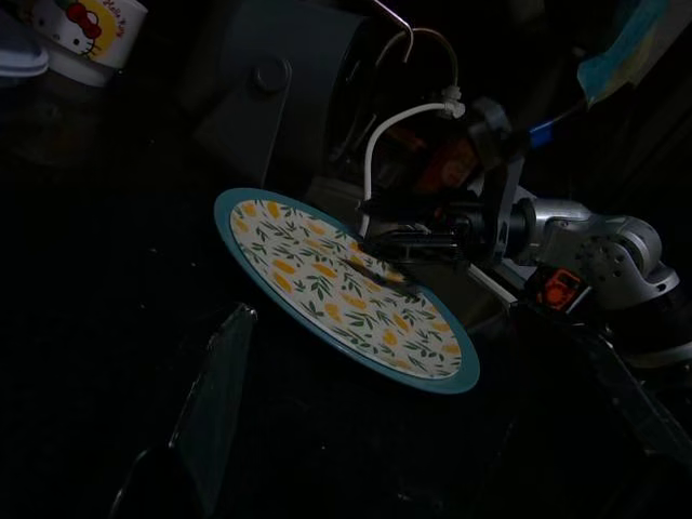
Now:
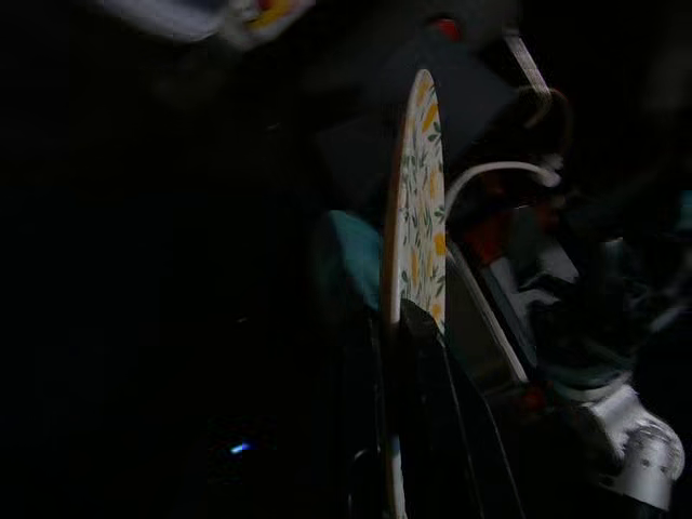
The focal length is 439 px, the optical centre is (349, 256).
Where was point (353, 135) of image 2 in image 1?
[231, 100]
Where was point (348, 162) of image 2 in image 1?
[238, 127]
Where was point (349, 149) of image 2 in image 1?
[234, 114]
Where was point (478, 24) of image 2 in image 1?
out of view
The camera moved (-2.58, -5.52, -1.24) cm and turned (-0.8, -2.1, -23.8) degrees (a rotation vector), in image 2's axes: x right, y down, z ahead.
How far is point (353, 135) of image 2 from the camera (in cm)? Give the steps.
Same point in image 1: (231, 100)
Lens distortion: small
Corrected for the turn = (231, 100) rotated by (0.8, 2.1, 23.8) degrees = (321, 63)
Disparity in y = 63 - 135 = -72 px
Pixels from centre = 63 - 256 = -193 px
Depth = (focal length · move down - pixels from centre · move ahead) / disparity = (439 · (-5.52) - (-193) · (-1.24)) / (-72) = (-2423.28 - 239.32) / (-72) = -2662.6 / (-72) = 37.0 cm
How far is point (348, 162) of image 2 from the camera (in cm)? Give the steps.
Same point in image 1: (238, 127)
Lens distortion: small
Corrected for the turn = (238, 127) rotated by (0.8, 2.1, 23.8) degrees = (316, 91)
Disparity in y = 91 - 162 = -71 px
Pixels from centre = 91 - 256 = -165 px
Depth = (focal length · move down - pixels from centre · move ahead) / disparity = (439 · (-5.52) - (-165) · (-1.24)) / (-71) = (-2423.28 - 204.6) / (-71) = -2627.88 / (-71) = 37.0 cm
